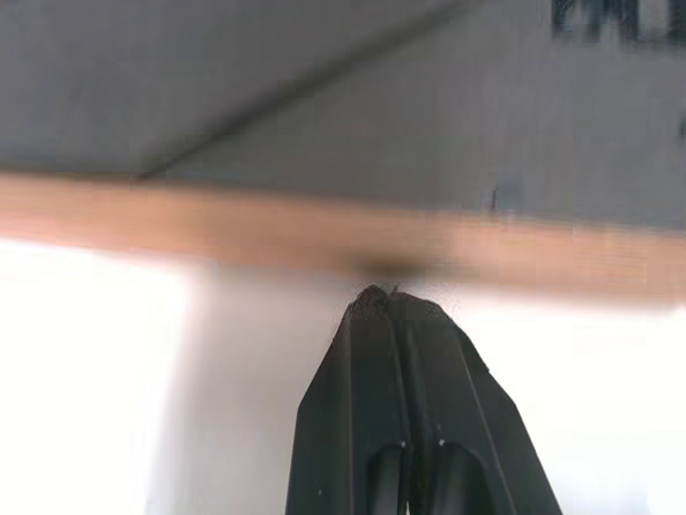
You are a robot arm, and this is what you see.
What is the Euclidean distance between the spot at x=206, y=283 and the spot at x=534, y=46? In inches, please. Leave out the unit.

3.3

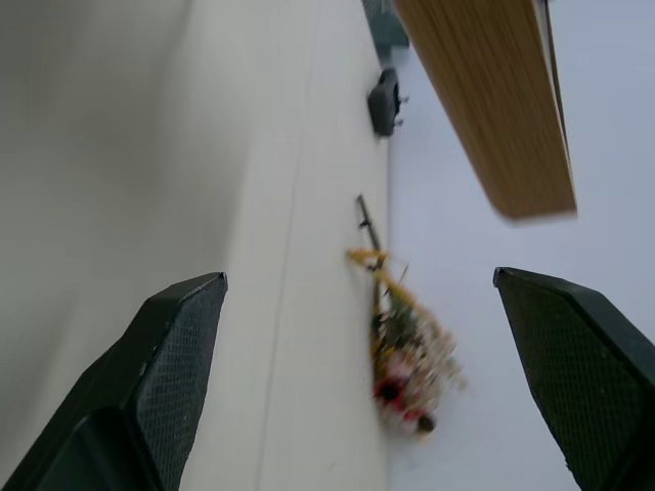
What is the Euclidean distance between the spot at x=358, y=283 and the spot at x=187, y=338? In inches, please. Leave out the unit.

15.6

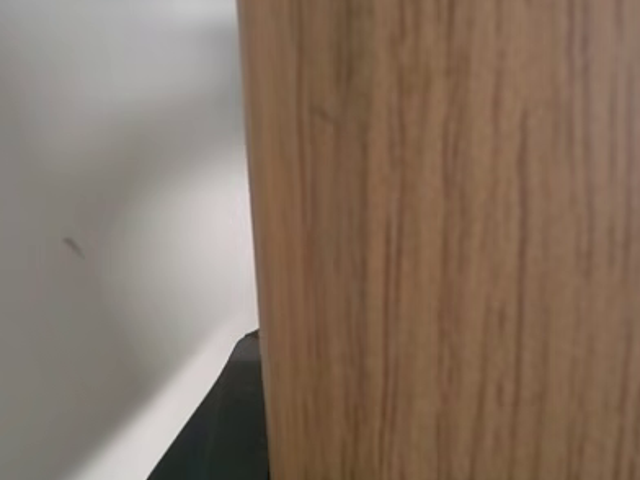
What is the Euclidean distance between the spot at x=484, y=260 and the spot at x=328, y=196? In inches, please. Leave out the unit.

0.5

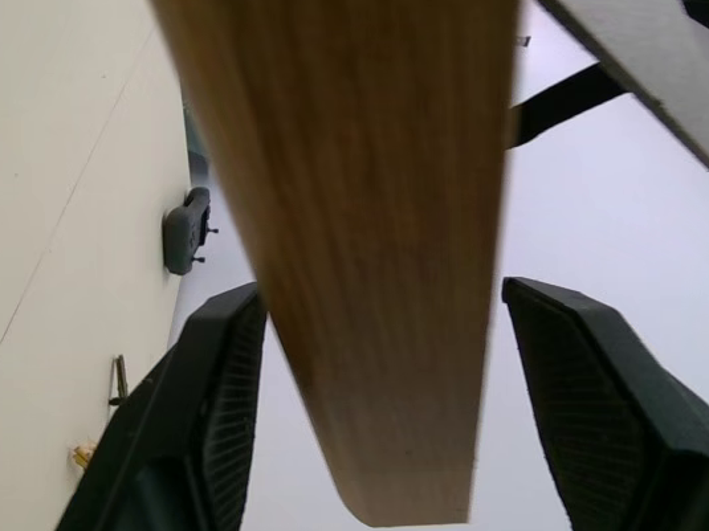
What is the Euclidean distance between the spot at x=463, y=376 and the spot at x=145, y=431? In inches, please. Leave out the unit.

2.0

